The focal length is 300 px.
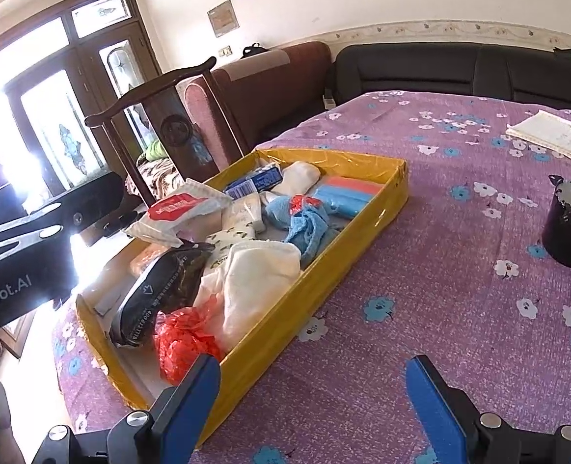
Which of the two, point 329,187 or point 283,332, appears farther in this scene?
point 329,187

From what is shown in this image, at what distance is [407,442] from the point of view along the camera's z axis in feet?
0.408

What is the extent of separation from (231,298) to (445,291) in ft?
0.517

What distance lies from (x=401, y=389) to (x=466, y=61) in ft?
5.173

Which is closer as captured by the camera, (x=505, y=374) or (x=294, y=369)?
(x=505, y=374)

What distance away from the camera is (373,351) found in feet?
0.585

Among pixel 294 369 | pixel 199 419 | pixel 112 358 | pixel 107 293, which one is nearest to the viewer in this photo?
pixel 199 419

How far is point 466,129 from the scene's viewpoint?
1.394ft

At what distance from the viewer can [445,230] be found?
0.818ft

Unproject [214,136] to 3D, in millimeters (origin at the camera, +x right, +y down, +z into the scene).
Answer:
(-349, -475, 1406)

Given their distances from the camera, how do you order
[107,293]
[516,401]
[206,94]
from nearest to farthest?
[516,401] → [107,293] → [206,94]

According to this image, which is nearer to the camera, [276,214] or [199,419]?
[199,419]

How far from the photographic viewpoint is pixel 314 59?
5.470 ft

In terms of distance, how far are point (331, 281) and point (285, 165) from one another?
23.9 centimetres

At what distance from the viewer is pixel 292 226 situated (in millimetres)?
259

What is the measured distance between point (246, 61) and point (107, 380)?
5.116 ft

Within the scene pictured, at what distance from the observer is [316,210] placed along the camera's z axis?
0.257 meters

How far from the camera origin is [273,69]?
4.838 ft

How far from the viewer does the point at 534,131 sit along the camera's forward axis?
365mm

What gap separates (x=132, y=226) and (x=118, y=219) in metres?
2.820

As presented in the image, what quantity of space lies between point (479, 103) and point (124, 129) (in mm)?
3136

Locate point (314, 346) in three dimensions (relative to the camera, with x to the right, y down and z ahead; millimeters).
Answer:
(20, 79, 198)

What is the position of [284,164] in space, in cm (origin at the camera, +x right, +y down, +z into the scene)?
(-0.2, -9.5, 41.5)
